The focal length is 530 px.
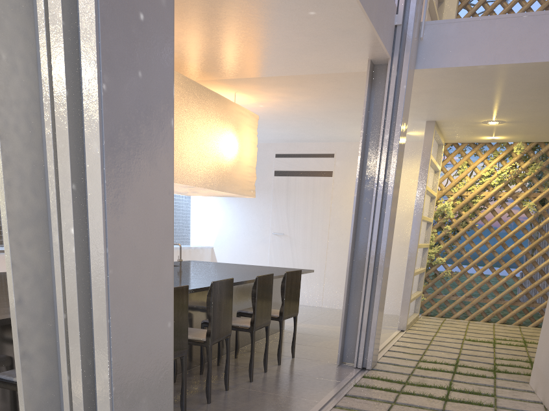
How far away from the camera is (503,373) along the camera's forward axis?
7.96ft

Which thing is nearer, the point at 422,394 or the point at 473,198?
the point at 422,394

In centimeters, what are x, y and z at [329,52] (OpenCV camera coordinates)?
(20, -53, 238)

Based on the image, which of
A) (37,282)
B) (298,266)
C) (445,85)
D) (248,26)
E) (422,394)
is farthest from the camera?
(298,266)

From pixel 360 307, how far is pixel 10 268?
1.94 metres

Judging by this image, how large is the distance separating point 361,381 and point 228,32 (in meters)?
1.37

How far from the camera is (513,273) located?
407 cm

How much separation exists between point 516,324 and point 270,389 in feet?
9.10

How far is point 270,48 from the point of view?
7.75 ft

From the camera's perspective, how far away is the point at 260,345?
274 centimetres

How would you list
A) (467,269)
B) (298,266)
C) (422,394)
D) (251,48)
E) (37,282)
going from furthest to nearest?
(298,266), (467,269), (251,48), (422,394), (37,282)

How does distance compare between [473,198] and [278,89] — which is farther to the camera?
[473,198]

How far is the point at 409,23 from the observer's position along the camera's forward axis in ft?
7.87

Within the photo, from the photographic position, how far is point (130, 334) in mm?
667

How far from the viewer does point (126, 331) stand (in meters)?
0.66

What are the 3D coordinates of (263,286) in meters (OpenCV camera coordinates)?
(-0.04, 0.30, 2.10)

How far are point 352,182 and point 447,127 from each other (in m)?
0.89

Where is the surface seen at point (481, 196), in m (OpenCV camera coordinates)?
(1.50, -0.04, 4.24)

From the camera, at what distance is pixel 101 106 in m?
0.64

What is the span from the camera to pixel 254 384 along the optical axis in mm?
1993

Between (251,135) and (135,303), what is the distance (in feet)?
8.36

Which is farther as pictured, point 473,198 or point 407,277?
point 473,198

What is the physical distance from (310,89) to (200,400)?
5.59ft
